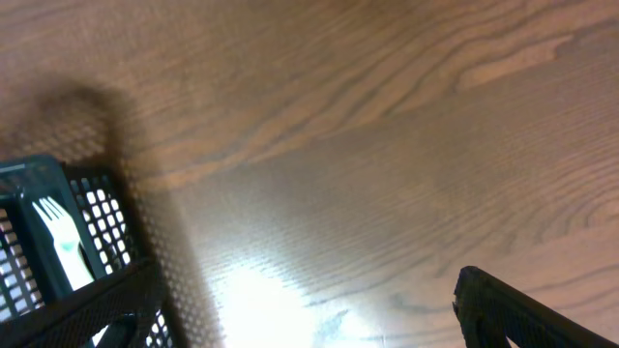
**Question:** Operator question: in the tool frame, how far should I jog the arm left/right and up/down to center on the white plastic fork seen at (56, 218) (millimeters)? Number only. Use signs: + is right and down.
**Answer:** -242, 94

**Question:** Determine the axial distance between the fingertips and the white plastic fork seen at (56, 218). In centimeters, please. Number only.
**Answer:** 18.0

